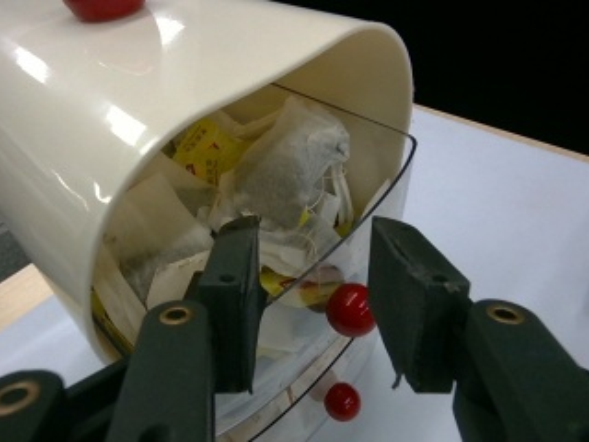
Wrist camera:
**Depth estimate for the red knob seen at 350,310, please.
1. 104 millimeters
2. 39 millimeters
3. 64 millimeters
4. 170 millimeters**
1

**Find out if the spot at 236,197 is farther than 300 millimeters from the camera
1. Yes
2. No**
2

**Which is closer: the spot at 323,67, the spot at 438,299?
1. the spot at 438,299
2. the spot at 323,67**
1

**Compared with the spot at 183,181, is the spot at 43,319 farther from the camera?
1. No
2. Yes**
2

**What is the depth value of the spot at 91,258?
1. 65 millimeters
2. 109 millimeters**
1

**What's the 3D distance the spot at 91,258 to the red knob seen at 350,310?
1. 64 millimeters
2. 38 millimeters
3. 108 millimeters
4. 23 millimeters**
1

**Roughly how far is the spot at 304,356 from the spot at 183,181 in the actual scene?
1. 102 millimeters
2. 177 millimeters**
1

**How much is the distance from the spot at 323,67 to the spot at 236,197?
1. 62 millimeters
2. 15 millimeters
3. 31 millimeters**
1

